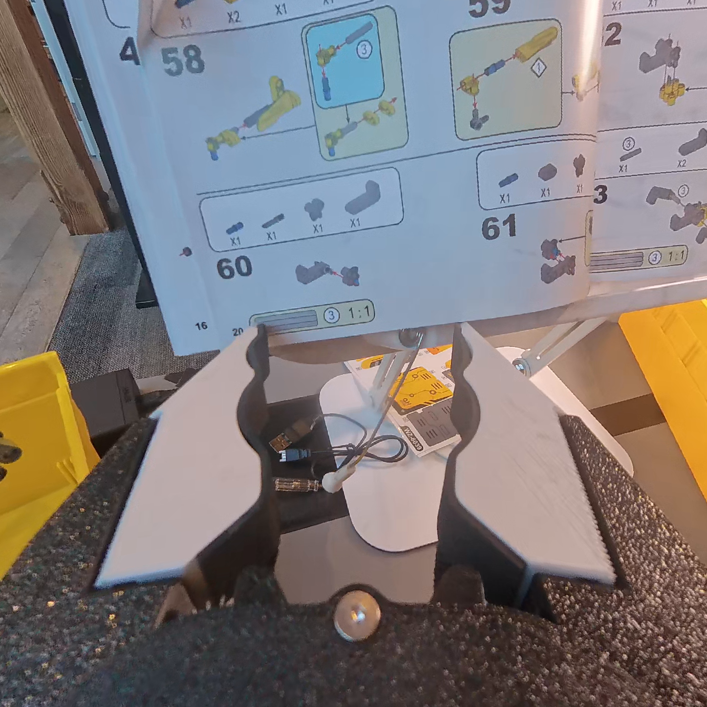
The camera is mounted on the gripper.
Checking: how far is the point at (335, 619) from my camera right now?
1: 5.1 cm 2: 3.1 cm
1
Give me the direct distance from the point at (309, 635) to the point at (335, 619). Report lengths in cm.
0.4 cm.
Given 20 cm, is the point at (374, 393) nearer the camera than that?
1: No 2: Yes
1
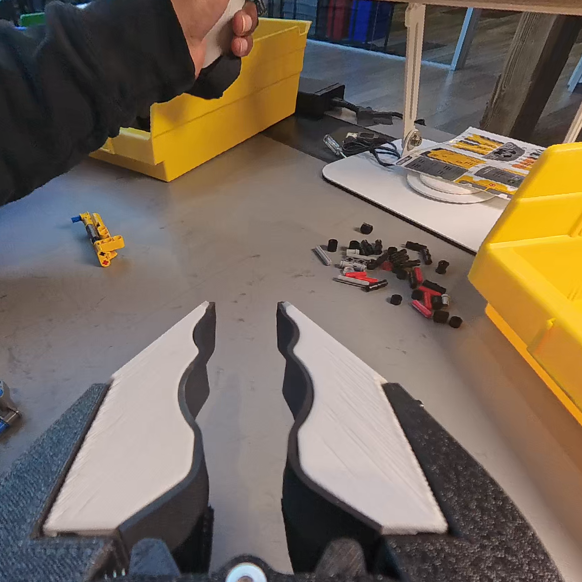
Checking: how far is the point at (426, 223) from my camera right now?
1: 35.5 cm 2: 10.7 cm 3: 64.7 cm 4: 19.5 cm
1
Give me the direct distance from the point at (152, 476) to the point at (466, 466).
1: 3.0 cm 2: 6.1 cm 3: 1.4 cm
2
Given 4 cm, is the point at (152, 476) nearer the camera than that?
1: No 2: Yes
1
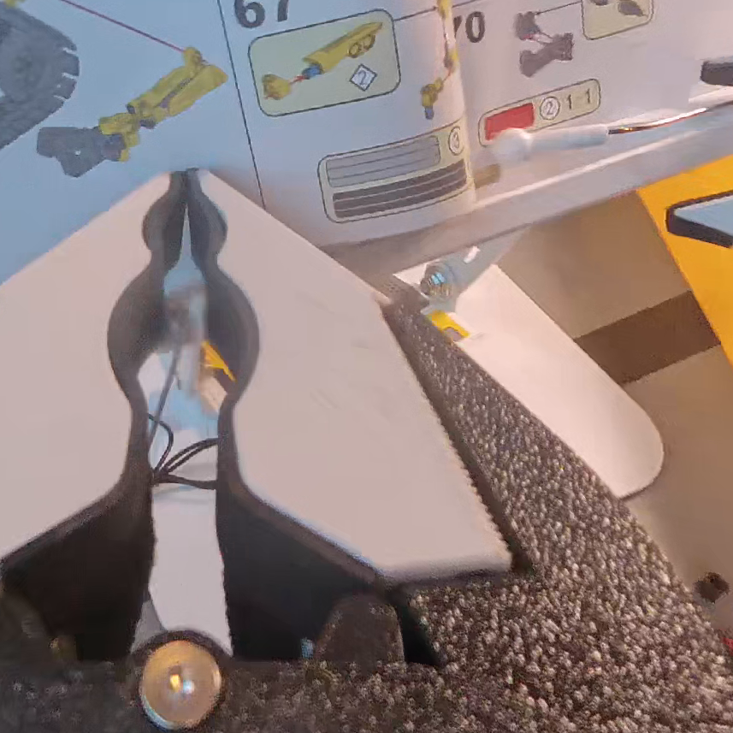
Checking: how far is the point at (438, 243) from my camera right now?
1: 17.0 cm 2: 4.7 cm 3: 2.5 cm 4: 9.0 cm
1
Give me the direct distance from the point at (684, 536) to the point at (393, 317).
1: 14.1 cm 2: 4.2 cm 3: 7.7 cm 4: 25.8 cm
4
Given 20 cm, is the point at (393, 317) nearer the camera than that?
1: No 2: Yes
2
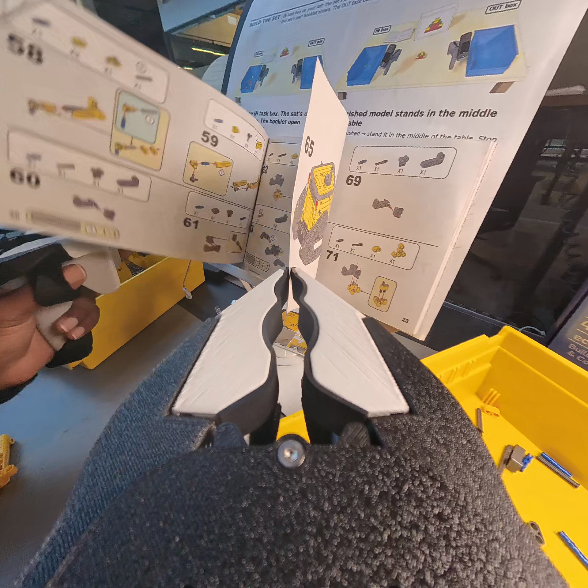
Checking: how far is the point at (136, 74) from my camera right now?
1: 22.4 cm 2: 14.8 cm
2
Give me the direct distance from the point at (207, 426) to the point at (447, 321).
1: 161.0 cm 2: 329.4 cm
1
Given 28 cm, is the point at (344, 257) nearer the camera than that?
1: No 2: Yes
2
